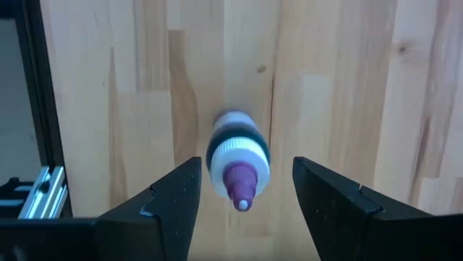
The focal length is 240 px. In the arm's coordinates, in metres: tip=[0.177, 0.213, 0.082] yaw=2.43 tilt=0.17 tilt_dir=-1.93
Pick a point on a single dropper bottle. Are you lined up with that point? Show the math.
Single dropper bottle: pixel (237, 156)
Spot straight below the gripper: (253, 166)
Gap right in the image ≈ -0.007 m
Gap up in the image ≈ 0.004 m
Image right, in the arm's axes = (cos(yaw), sin(yaw)) = (cos(2.43), sin(2.43)) = (-0.757, 0.653)
Image up, in the arm's axes = (-sin(yaw), cos(yaw)) = (-0.653, -0.757)
Move = gap right × image right + gap up × image up = -0.007 × (-0.757, 0.653) + 0.004 × (-0.653, -0.757) = (0.003, -0.008) m
Goal = tip + move = (0.177, 0.213) + (0.003, -0.008) = (0.180, 0.205) m
Length of the move = √(0.003² + (-0.008)²) = 0.009 m
Lined up (within 0.02 m)? 0.009 < 0.02, so yes
